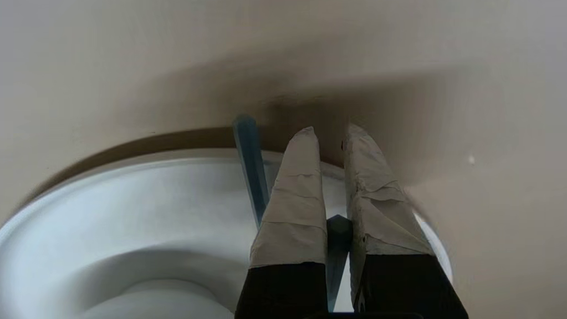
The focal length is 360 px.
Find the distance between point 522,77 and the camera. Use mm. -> 125 millimeters
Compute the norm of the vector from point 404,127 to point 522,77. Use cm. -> 4.4 centimeters
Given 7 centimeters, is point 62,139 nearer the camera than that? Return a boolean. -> false
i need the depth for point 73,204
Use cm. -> 14.6 centimeters
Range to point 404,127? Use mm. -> 136 millimeters
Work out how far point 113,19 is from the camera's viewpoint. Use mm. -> 106 millimeters
